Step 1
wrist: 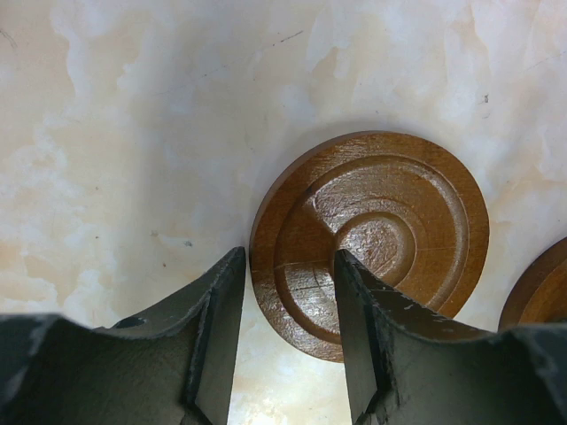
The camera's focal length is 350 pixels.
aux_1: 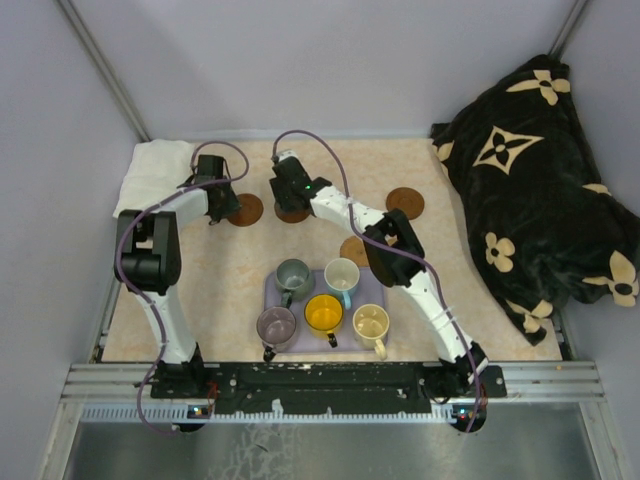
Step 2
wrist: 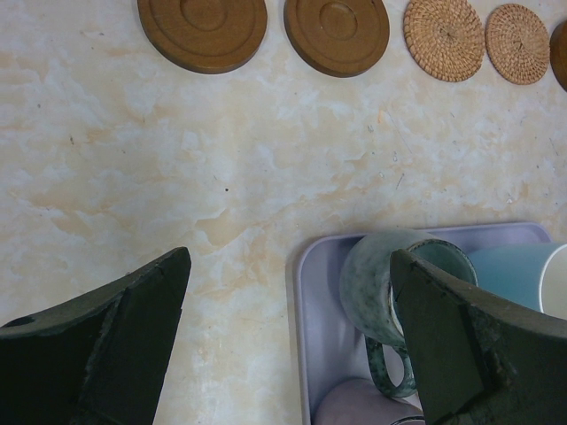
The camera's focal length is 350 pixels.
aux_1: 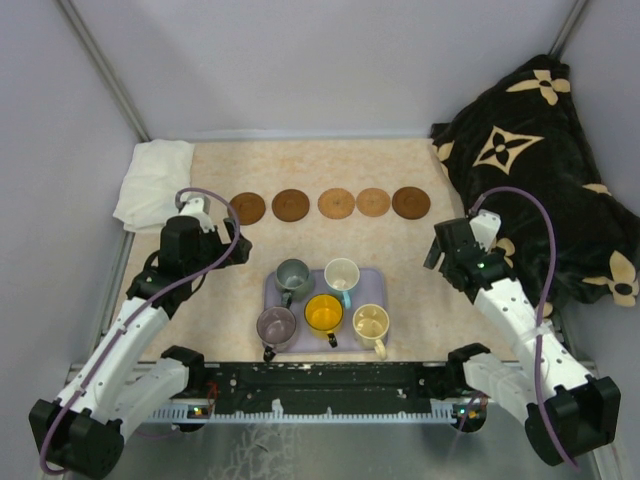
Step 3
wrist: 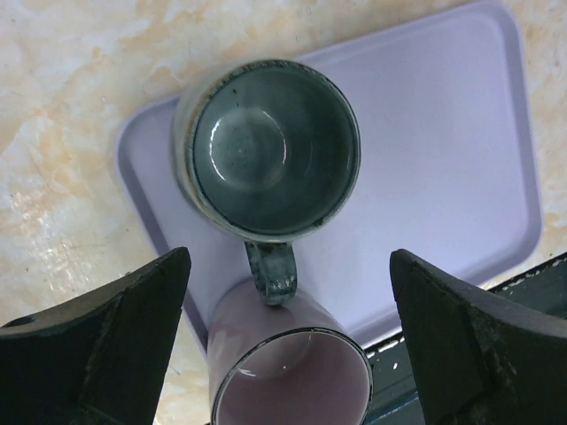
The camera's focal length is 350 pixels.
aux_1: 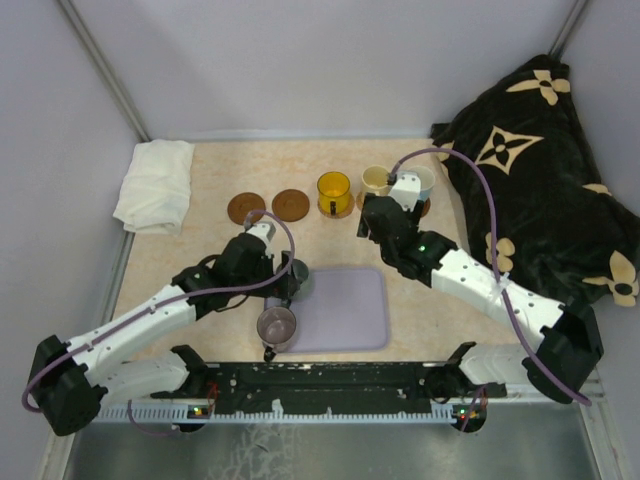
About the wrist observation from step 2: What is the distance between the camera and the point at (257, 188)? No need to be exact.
12 inches
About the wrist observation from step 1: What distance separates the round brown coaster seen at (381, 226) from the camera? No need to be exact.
6 inches
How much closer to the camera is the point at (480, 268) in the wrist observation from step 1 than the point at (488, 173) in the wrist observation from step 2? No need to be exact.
9 inches
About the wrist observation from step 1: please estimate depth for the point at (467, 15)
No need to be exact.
5 inches
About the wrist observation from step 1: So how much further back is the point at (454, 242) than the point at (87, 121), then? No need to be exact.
1 inch
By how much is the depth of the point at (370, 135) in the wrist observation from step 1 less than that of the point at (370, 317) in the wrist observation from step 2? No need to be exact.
5 inches
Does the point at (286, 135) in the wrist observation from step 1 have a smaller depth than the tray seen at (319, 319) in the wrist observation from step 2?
Yes
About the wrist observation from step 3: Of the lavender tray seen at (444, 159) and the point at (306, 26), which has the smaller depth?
The point at (306, 26)
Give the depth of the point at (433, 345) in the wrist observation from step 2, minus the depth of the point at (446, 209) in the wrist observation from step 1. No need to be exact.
-2 inches
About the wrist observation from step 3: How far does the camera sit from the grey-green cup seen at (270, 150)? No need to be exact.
9 inches
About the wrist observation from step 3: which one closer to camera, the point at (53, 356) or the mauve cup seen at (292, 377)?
The point at (53, 356)
